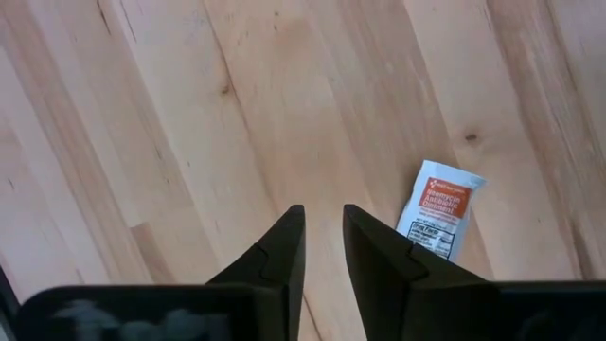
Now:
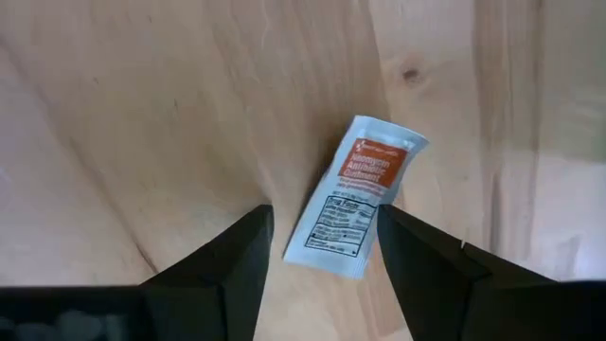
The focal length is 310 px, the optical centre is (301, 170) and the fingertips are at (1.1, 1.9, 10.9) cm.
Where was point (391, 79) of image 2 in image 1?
[456, 140]
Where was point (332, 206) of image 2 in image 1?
[416, 230]
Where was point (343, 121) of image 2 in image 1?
[419, 164]
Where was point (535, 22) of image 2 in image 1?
[574, 100]
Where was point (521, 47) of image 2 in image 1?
[566, 118]
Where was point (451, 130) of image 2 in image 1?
[515, 178]
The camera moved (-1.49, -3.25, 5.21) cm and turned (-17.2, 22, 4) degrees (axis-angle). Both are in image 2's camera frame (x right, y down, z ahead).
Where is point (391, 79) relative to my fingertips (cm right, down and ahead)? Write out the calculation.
Same point in image 1: (456, 140)
Lens distortion: small
With the camera's turn undone = (456, 140) rotated by (17.2, -22, -4) degrees = (326, 41)
Disparity in x = 326 − 391 = -65 px
Pixels from centre = 326 − 301 = 25 px
Depth = (focal length × move right − pixels from centre × move ahead) / disparity = (310 × (-1.49) − 25 × 5.21) / (-65) = (-461.9 − 130.25) / (-65) = -592.15 / (-65) = 9.1 cm
Right of the camera = (x − centre x) × depth / focal length = (391 − 301) × 9.1 / 310 = 2.6 cm
Down from the camera = (y − centre y) × depth / focal length = (79 − 170) × 9.1 / 310 = -2.7 cm
Offset = (right, down, depth) − fingertips = (2.6, -2.7, 9.1) − (1.1, 1.9, 10.9) = (1.5, -4.6, -1.8) cm
Would closing now pinch that exact spot? no
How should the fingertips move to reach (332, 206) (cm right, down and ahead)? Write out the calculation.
Same point in image 1: (416, 230)
Lens distortion: small
With the camera's turn undone = (416, 230) rotated by (17.2, -22, -4) degrees = (291, 131)
Disparity in y = 131 − 206 = -75 px
Pixels from centre = 131 − 170 = -39 px
Depth = (focal length × move down − pixels from centre × move ahead) / disparity = (310 × (-3.25) − (-39) × 5.21) / (-75) = (-1007.5 − (-203.19)) / (-75) = -804.31 / (-75) = 10.7 cm
Right of the camera = (x − centre x) × depth / focal length = (332 − 301) × 10.7 / 310 = 1.1 cm
Down from the camera = (y − centre y) × depth / focal length = (206 − 170) × 10.7 / 310 = 1.2 cm
Offset = (right, down, depth) − fingertips = (1.1, 1.2, 10.7) − (1.1, 1.9, 10.9) = (0.0, -0.7, -0.2) cm
Would closing now pinch that exact spot? yes
